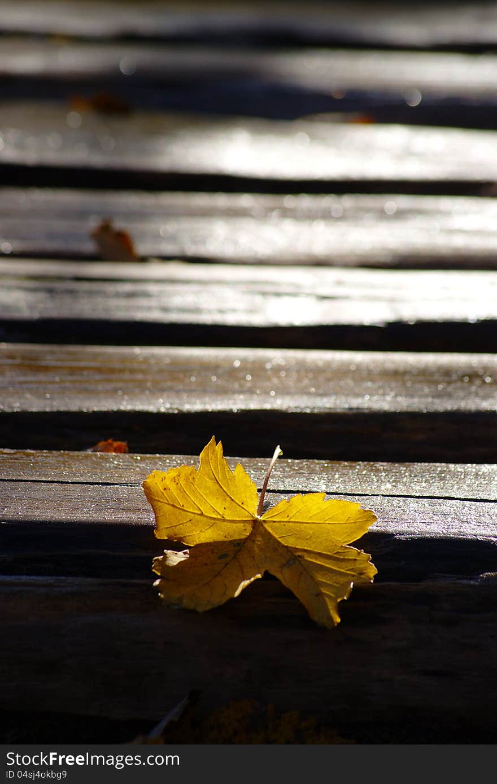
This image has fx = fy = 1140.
[INFO] spatial distance the yellow maple leaf at <252, 538> to the leaf stem at <267, 479> (inches): 1
[INFO] greater camera distance (the leaf stem, the orange leaf fragment at <100, 104>): orange leaf fragment
[INFO] camera depth of the yellow maple leaf at <252, 538> (inches): 16
